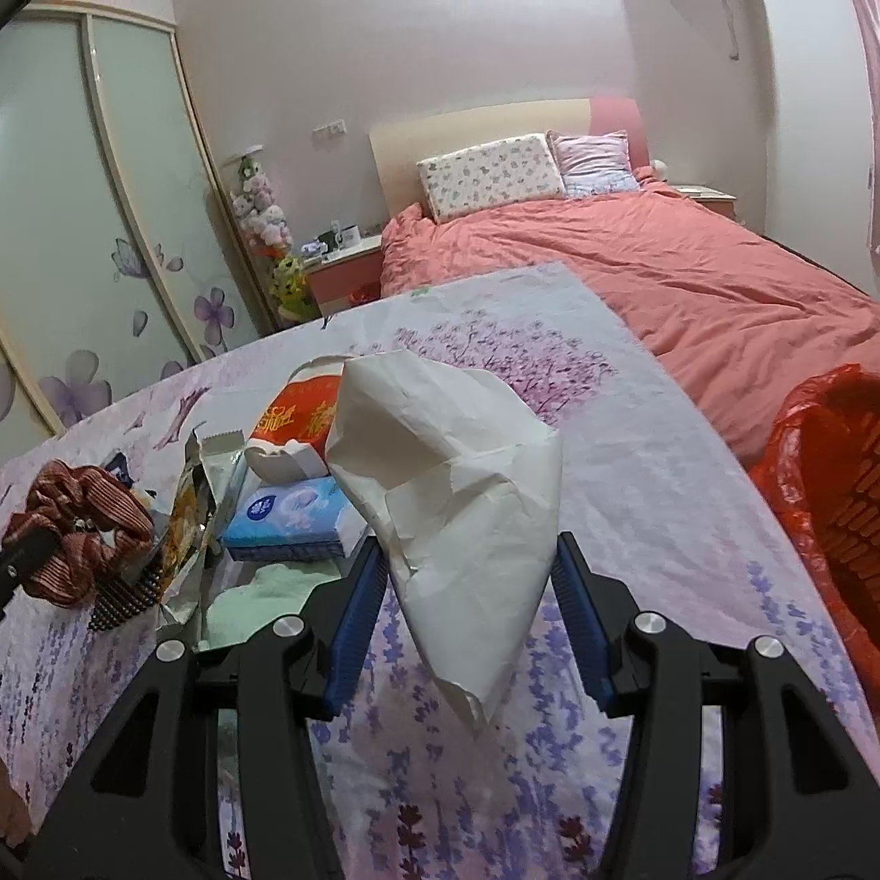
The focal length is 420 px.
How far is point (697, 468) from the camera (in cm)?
19.5
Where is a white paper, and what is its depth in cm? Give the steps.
Location: (451, 468)
Edges: (389, 559), (560, 475)
Size in pixels = √((560 − 389)² + (559 − 475)²) = 191 px
True size ≈ 5.2 cm
Distance from the camera = focal length × true size ÷ size in pixels = 420 × 5.2 ÷ 191 = 11.4 cm
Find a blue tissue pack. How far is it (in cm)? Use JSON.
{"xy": [309, 520], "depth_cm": 18.6}
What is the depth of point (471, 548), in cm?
10.0
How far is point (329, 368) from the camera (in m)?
0.26
